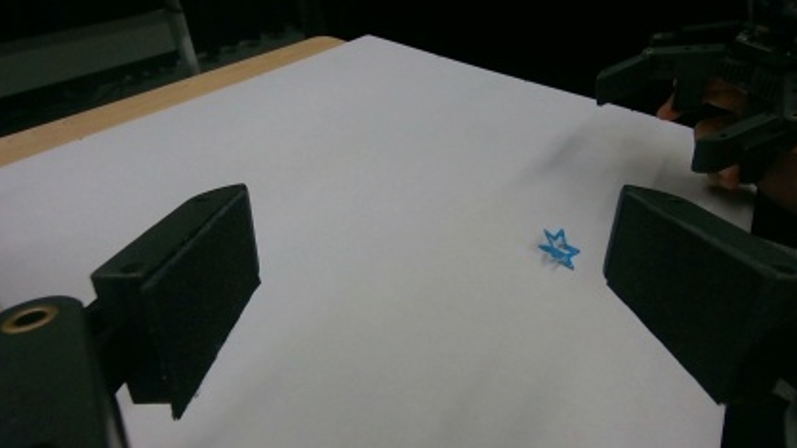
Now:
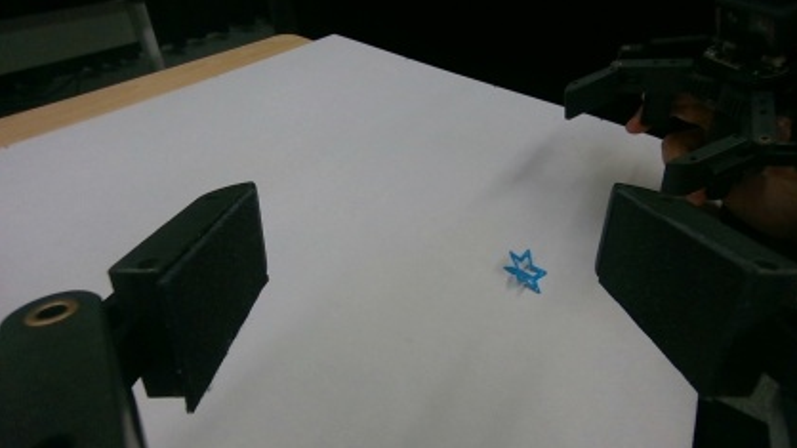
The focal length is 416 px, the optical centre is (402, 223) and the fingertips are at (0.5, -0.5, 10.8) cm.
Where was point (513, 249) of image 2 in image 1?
[547, 228]
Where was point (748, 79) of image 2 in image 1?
[780, 60]
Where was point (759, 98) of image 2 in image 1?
[791, 78]
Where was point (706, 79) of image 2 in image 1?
[738, 62]
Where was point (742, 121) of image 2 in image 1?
[774, 100]
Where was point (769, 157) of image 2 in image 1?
out of view
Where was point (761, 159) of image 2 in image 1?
[793, 135]
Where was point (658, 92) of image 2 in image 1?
[690, 78]
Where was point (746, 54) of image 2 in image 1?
[779, 36]
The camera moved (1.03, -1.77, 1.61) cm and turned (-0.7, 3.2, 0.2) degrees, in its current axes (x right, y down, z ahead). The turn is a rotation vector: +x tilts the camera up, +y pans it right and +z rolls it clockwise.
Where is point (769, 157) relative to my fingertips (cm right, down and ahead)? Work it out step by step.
Same point in image 1: out of view, so can't triangulate
Depth ~ 21.3 cm
Right of the camera ~ 19.0 cm
Down from the camera ~ -3.4 cm
From the fingertips = (right, down, depth) - fingertips = (19.0, -3.4, 21.3) - (0.5, -0.5, 10.8) = (18.5, -2.9, 10.5) cm
Between the fingers? no
